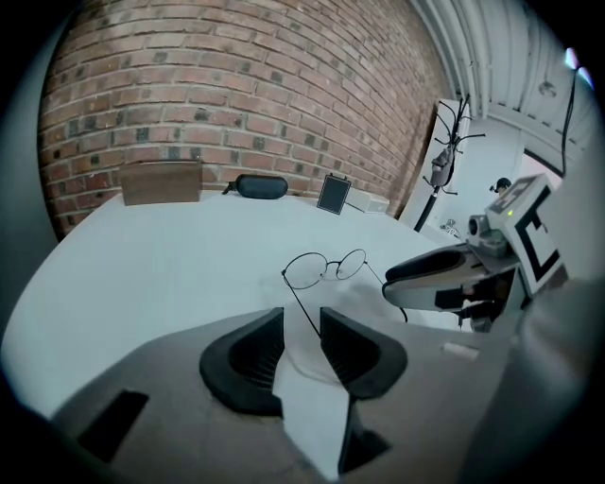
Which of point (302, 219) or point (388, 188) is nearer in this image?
point (302, 219)

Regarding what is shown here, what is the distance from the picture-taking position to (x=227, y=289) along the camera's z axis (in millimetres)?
146

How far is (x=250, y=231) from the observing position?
0.262m

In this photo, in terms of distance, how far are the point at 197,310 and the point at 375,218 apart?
0.679 m

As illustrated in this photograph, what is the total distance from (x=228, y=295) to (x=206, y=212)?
0.226 meters

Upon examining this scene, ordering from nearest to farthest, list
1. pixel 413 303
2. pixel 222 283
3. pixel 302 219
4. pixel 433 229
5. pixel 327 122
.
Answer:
pixel 413 303
pixel 222 283
pixel 302 219
pixel 327 122
pixel 433 229

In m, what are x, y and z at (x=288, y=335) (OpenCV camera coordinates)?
(-0.014, 0.094, 0.123)

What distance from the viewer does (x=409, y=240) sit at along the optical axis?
492 millimetres

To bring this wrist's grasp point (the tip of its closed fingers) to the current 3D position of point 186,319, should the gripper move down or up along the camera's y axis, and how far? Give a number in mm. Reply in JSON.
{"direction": "down", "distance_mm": 23}

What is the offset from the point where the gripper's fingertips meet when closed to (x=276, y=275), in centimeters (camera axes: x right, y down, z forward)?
(-4.4, -0.4, 7.7)

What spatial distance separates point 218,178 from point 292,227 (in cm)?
31.3

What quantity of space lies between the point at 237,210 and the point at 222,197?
0.102m

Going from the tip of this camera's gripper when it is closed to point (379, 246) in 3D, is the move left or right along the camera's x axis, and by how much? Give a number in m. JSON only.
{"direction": "right", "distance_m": 0.198}

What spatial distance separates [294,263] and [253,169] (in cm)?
39.4

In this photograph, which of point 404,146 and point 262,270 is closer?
point 262,270

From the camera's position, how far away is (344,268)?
238 mm

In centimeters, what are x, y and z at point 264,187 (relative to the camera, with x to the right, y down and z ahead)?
(-11.8, -15.4, 40.8)

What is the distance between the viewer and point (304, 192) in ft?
2.005

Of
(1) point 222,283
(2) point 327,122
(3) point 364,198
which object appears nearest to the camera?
(1) point 222,283

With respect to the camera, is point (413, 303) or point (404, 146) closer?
point (413, 303)

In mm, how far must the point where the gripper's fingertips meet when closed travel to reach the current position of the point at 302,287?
71

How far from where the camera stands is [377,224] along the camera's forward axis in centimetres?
53.7

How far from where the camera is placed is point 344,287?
198 mm

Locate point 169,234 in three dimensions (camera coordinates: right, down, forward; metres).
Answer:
(-0.221, -0.006, 0.186)

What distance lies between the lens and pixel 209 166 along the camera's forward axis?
0.369 metres

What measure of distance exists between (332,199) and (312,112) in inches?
13.62

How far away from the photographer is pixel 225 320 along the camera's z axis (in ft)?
0.413
